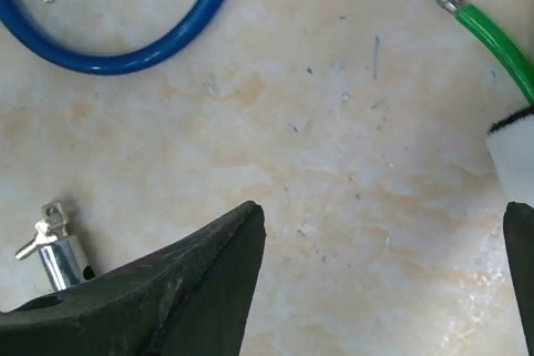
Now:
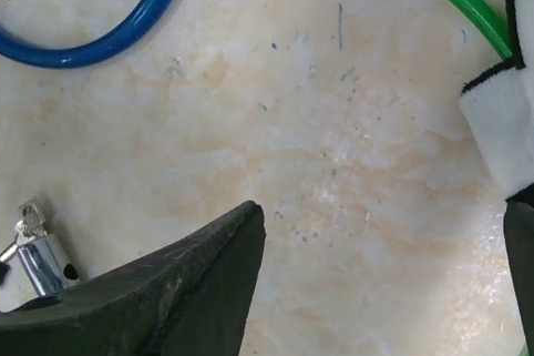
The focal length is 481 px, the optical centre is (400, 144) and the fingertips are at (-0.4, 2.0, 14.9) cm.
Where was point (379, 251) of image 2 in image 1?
[396, 275]
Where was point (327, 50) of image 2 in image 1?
[361, 79]
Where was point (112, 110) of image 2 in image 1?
[144, 119]
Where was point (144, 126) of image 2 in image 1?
[175, 137]
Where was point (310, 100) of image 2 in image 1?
[340, 125]
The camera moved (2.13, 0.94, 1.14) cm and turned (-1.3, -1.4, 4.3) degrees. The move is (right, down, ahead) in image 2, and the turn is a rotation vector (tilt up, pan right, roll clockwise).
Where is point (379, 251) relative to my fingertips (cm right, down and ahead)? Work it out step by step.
Same point in image 1: (396, 275)
Lens distortion: small
Corrected for the turn = (396, 275) rotated by (1.3, 1.4, -4.3) degrees = (417, 263)
Shift in x = 417 − 379 = 38 px
Pixels from centre = 417 − 400 = 17 px
Depth = (focal length × move right − pixels from centre × move ahead) ÷ shift = (481 × 2.13 − 17 × 1.14) ÷ 38 = (1024.53 − 19.38) ÷ 38 = 1005.15 ÷ 38 = 26.5 cm
Right of the camera = (x − centre x) × depth ÷ focal length = (379 − 400) × 26.5 ÷ 481 = -1.2 cm
Down from the camera = (y − centre y) × depth ÷ focal length = (251 − 144) × 26.5 ÷ 481 = 5.9 cm
From the fingertips = (right, down, depth) − fingertips = (-1.2, 5.9, 26.5) − (-0.4, 2.0, 14.9) = (-0.8, 3.9, 11.6) cm
Would closing now pinch that exact spot? no
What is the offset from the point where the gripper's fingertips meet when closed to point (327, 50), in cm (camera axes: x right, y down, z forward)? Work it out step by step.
Same point in image 1: (361, 79)
Lens distortion: small
Corrected for the turn = (361, 79) rotated by (1.3, 1.4, -4.3) degrees = (368, 71)
Shift in x = 368 − 327 = 41 px
Pixels from centre = 368 − 400 = -32 px
Depth = (focal length × move right − pixels from centre × move ahead) ÷ shift = (481 × 2.13 − (-32) × 1.14) ÷ 41 = (1024.53 − (-36.48)) ÷ 41 = 1061.01 ÷ 41 = 25.9 cm
Right of the camera = (x − centre x) × depth ÷ focal length = (327 − 400) × 25.9 ÷ 481 = -3.9 cm
Down from the camera = (y − centre y) × depth ÷ focal length = (50 − 144) × 25.9 ÷ 481 = -5.1 cm
From the fingertips = (right, down, depth) − fingertips = (-3.9, -5.1, 25.9) − (-0.4, 2.0, 14.9) = (-3.5, -7.1, 11.0) cm
Would closing now pinch that exact spot? no
